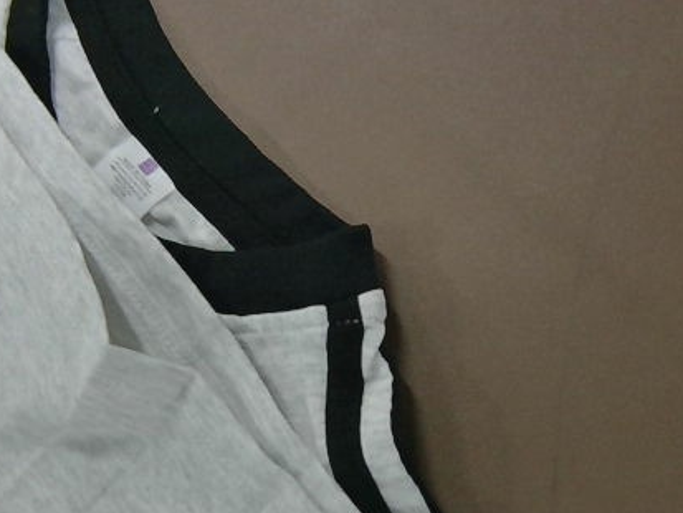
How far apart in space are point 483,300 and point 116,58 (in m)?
0.15

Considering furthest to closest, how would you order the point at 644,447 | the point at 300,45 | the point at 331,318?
the point at 300,45, the point at 331,318, the point at 644,447

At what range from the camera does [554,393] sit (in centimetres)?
21.7

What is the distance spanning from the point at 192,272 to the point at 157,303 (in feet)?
0.05

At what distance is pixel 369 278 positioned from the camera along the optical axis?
22.9 cm

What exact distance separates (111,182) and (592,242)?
0.16 meters

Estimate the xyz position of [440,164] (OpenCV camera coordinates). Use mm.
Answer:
(30, -28, 236)

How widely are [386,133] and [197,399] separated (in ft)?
0.34

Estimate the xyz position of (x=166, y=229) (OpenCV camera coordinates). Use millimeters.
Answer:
(-59, -9, 256)

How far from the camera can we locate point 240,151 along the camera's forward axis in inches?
9.93

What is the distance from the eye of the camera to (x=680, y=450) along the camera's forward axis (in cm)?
20.7

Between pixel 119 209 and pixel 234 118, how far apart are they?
0.05 metres

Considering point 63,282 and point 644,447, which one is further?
point 63,282

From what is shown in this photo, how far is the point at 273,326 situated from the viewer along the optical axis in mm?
237

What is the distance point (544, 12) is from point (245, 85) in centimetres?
9.7

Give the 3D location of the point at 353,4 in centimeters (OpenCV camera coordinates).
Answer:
(0.4, -8.2, 25.1)

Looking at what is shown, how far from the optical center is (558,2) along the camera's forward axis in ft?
0.77

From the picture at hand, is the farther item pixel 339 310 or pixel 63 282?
pixel 63 282

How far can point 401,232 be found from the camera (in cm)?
23.6

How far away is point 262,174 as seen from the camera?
249 millimetres

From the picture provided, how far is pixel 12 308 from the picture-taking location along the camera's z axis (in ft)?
0.87

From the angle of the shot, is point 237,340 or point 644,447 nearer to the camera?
point 644,447

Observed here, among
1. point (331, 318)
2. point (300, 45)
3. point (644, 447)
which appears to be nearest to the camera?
point (644, 447)
